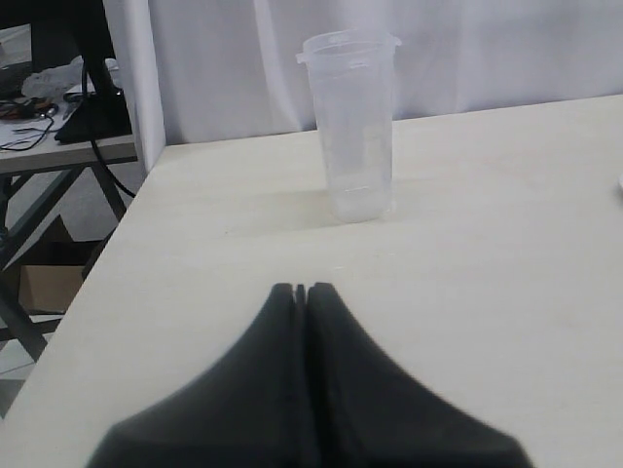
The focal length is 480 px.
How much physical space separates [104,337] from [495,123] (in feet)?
1.705

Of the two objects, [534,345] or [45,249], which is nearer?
[534,345]

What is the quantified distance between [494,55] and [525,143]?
0.458 feet

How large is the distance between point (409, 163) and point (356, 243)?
0.542 ft

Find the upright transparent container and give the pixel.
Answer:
(350, 117)

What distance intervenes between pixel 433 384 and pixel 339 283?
120 mm

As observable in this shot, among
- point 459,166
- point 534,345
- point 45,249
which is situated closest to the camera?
point 534,345

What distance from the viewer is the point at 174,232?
505 millimetres

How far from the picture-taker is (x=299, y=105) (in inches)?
26.07

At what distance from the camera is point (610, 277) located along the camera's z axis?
1.227ft

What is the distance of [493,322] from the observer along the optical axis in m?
0.351

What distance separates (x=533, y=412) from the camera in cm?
28.9

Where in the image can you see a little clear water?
(362, 204)

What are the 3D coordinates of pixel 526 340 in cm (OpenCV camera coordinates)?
(14.9, 8.9, 33.4)

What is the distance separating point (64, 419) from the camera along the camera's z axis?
32.7 cm

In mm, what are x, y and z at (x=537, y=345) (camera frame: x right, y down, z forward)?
(155, 91, 329)

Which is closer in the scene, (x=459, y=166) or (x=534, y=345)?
(x=534, y=345)

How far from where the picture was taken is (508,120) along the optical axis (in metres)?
0.632

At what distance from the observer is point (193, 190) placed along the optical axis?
0.577 meters
